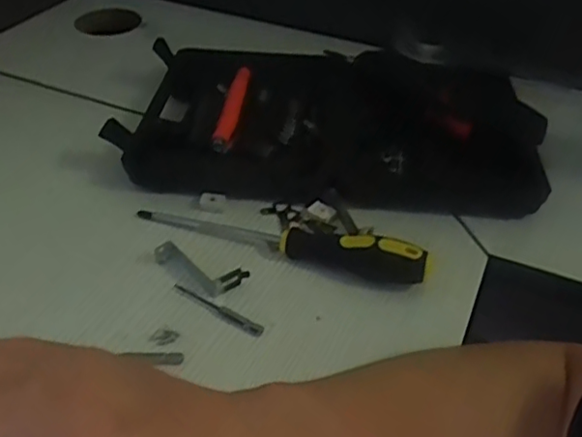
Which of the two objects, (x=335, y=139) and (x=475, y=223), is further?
(x=335, y=139)

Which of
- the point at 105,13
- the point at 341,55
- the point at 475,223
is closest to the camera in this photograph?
the point at 475,223

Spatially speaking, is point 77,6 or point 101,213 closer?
point 101,213

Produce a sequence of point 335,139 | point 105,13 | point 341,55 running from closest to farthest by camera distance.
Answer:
1. point 335,139
2. point 341,55
3. point 105,13

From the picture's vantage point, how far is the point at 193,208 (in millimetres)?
481

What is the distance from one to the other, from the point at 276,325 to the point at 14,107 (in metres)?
0.379

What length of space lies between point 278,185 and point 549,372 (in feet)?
0.867

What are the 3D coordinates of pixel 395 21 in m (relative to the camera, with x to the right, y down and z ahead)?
(0.118, -0.221, 0.686)

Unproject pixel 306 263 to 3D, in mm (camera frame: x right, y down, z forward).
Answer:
(11, 32, 439)

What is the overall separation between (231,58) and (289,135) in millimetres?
134

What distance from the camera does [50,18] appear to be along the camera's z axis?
2.553ft

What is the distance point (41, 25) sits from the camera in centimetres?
76.6

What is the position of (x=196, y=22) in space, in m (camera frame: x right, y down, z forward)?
(-0.115, -0.240, 0.747)

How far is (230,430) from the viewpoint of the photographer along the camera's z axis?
0.196 m

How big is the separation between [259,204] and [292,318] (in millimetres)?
121

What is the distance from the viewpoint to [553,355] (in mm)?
317

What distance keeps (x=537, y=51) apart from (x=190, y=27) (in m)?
0.396

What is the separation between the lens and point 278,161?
515 millimetres

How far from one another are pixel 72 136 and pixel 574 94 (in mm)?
498

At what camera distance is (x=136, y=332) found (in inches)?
15.64

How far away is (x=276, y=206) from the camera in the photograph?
0.490 meters

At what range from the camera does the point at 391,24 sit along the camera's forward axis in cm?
69.5

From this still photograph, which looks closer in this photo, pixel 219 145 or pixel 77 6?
pixel 219 145
